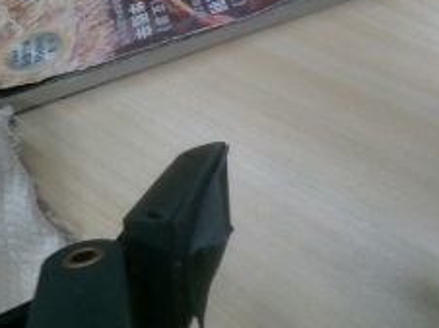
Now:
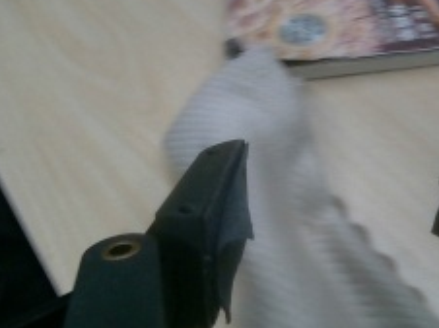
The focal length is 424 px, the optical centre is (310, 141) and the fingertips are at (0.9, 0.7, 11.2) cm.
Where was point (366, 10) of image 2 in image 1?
[104, 15]
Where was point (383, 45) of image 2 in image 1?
[118, 49]
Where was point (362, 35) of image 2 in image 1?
[97, 43]
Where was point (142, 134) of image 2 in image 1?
out of view
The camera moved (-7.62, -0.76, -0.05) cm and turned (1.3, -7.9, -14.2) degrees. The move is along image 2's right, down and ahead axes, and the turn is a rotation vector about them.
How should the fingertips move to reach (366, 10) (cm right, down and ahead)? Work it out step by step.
Same point in image 1: (104, 15)
Lens distortion: small
Without the rotation = (104, 15) rotated by (-1.3, 7.9, 14.2) degrees = (206, -6)
Shift in x = 206 - 366 = -160 px
Pixels from centre = 206 - 310 = -104 px
Depth = (focal length × move right - pixels from centre × move ahead) / shift = (424 × (-7.62) - (-104) × (-0.05)) / (-160) = (-3230.88 - 5.2) / (-160) = -3236.08 / (-160) = 20.2 cm
Right of the camera = (x - centre x) × depth / focal length = (366 - 310) × 20.2 / 424 = 2.7 cm
Down from the camera = (y - centre y) × depth / focal length = (10 - 141) × 20.2 / 424 = -6.2 cm
Offset = (right, down, depth) - fingertips = (2.7, -6.2, 20.2) - (0.9, 0.7, 11.2) = (1.8, -6.9, 9.0) cm
Between the fingers? no
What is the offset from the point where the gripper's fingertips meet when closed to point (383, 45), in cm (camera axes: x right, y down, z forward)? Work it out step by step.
Same point in image 1: (118, 49)
Lens distortion: small
Without the rotation = (118, 49) rotated by (-1.3, 7.9, 14.2) degrees = (210, 28)
Shift in x = 210 - 383 = -173 px
Pixels from centre = 210 - 310 = -100 px
Depth = (focal length × move right - pixels from centre × move ahead) / shift = (424 × (-7.62) - (-100) × (-0.05)) / (-173) = (-3230.88 - 5) / (-173) = -3235.88 / (-173) = 18.7 cm
Right of the camera = (x - centre x) × depth / focal length = (383 - 310) × 18.7 / 424 = 3.2 cm
Down from the camera = (y - centre y) × depth / focal length = (45 - 141) × 18.7 / 424 = -4.2 cm
Offset = (right, down, depth) - fingertips = (3.2, -4.2, 18.7) - (0.9, 0.7, 11.2) = (2.3, -4.9, 7.5) cm
Between the fingers? no
